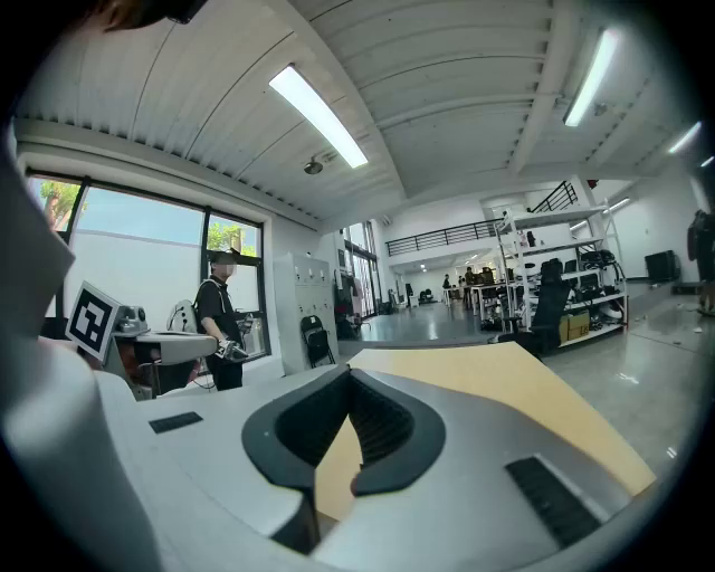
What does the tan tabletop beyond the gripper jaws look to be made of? It looks like wood or a wood-look board.
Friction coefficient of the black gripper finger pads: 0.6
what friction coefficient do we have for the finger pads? 0.6
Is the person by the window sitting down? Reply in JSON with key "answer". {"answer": "no"}
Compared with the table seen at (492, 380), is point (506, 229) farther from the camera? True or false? true
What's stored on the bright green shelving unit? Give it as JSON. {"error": "the shelving unit is white, not bright green", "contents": "mostly dark equipment and some boxes"}
